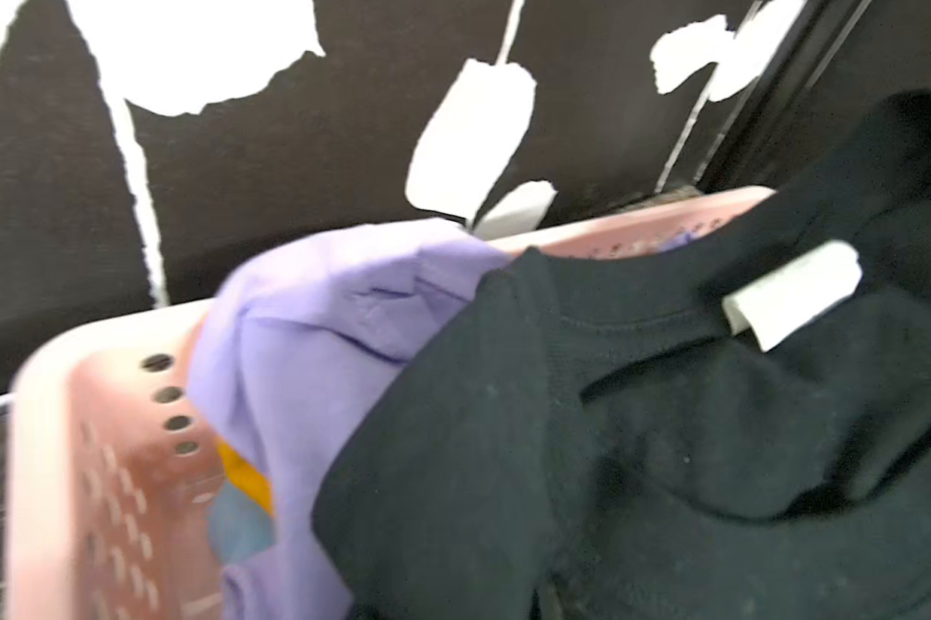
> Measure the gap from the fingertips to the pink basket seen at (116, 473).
12.1 centimetres
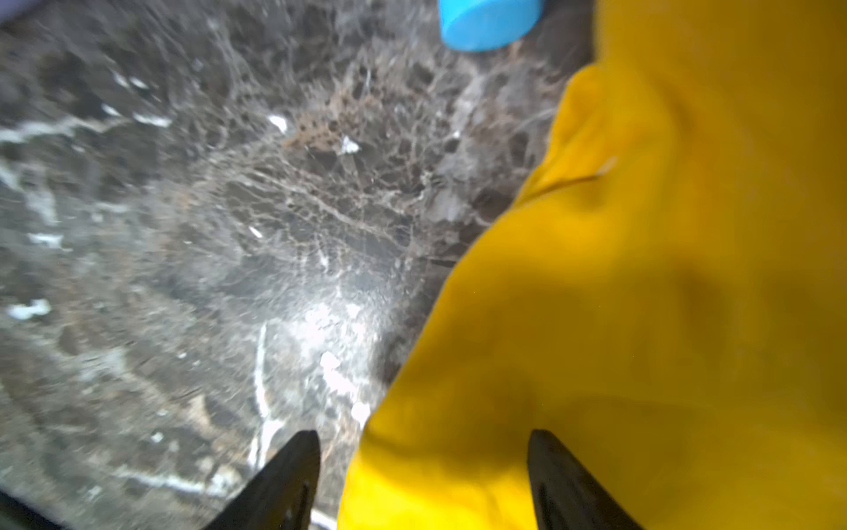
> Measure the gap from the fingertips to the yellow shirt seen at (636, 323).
7.5 centimetres
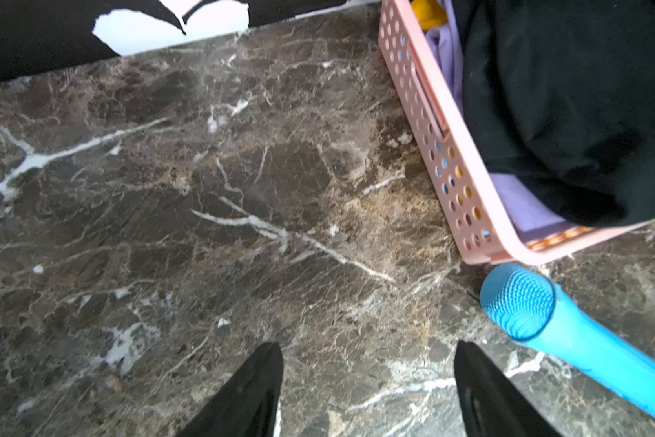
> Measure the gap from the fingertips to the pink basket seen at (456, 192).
13.6 centimetres
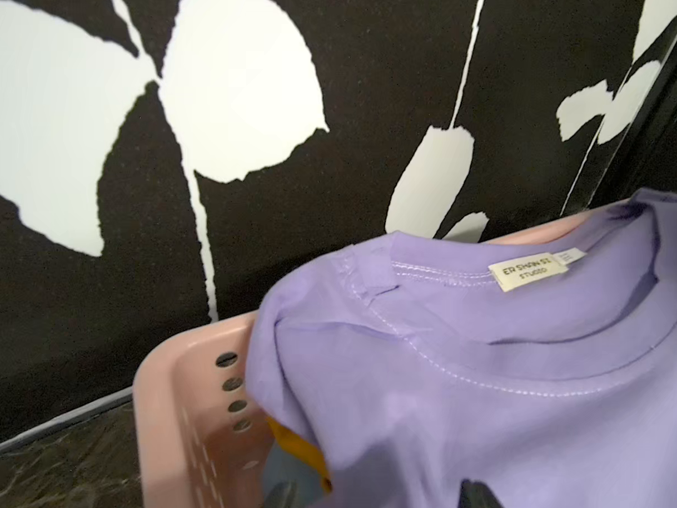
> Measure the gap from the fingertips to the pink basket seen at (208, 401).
10.0 centimetres
